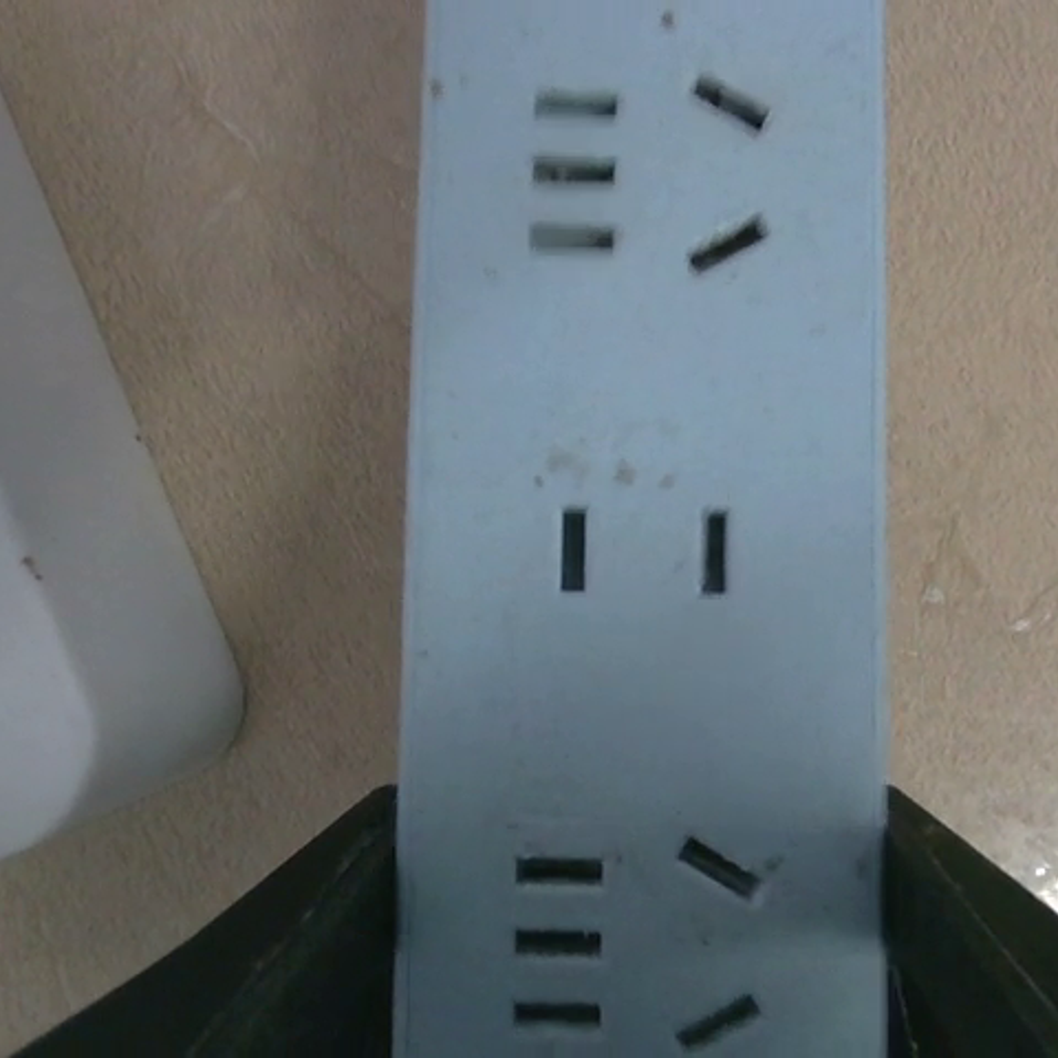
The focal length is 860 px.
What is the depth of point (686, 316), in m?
0.079
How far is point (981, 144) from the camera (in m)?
0.111
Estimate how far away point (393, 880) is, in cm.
7.6
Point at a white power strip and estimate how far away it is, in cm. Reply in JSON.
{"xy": [644, 726], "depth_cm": 7.6}
